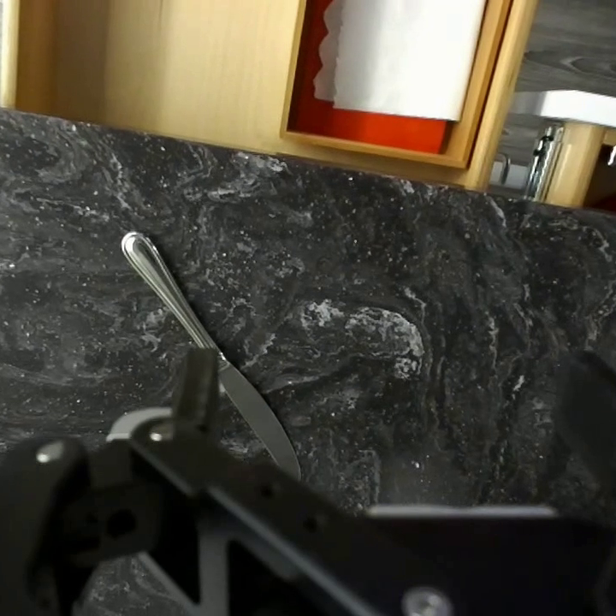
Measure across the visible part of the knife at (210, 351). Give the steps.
True size ≈ 22.5 cm
Edges: (126, 233), (299, 476)
Size in pixels = √((299 - 126)² + (476 - 233)²) = 298 px
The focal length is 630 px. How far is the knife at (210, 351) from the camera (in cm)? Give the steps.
Depth = focal length · true size / size in pixels = 630 · 22.5 / 298 = 47.6 cm
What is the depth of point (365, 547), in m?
0.078
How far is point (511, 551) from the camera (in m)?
0.089
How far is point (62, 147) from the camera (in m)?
0.413
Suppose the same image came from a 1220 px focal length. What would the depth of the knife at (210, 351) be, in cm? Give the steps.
Depth = focal length · true size / size in pixels = 1220 · 22.5 / 298 = 92.1 cm
